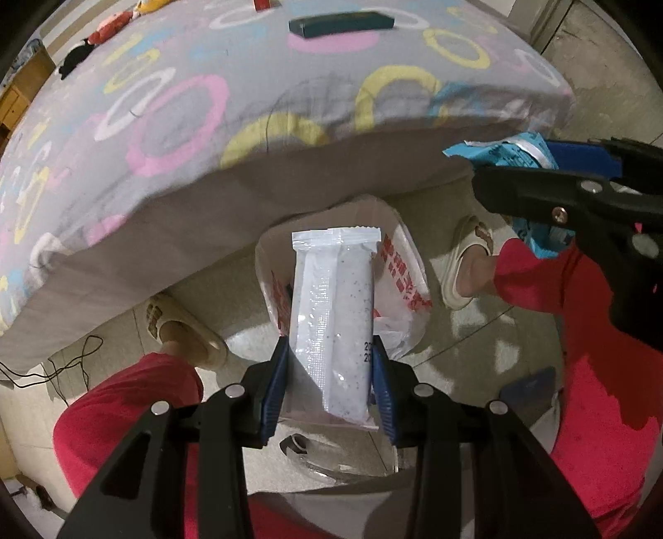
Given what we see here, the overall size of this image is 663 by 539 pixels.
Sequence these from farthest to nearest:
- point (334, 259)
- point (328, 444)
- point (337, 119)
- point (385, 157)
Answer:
point (328, 444) > point (385, 157) > point (337, 119) > point (334, 259)

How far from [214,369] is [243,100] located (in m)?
0.55

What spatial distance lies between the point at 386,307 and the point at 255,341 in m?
0.30

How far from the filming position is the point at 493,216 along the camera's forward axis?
0.62 metres

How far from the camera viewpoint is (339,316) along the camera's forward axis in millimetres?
113

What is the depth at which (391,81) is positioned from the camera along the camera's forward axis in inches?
6.60

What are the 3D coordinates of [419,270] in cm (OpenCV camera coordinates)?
(13.5, -1.2, 36.2)

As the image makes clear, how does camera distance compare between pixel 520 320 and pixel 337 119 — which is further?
pixel 520 320

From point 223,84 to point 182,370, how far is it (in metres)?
0.38

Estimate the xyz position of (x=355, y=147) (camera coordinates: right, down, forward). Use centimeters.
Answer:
(2.6, -13.0, 22.8)

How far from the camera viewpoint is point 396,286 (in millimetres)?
451

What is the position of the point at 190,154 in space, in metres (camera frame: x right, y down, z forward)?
(-0.103, -0.092, 0.152)

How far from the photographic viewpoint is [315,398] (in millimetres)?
99

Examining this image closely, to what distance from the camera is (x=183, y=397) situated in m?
0.28

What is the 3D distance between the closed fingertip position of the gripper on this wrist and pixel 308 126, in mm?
161

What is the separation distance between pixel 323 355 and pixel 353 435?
0.53 m

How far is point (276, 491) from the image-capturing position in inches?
19.05

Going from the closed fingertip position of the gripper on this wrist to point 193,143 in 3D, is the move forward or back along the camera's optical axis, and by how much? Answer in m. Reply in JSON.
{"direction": "forward", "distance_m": 0.021}

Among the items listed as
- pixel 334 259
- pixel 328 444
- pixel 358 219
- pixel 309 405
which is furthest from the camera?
pixel 328 444

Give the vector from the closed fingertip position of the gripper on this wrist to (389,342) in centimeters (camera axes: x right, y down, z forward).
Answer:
(8.3, 5.3, 20.6)

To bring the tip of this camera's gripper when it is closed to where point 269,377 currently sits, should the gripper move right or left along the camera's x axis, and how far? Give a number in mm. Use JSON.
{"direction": "left", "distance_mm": 21}

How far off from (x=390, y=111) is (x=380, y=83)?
0.03m

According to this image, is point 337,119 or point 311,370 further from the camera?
point 337,119

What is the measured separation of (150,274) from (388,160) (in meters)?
0.35

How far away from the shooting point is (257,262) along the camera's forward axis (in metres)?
0.36

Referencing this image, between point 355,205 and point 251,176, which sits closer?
point 251,176

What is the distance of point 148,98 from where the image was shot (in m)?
0.16
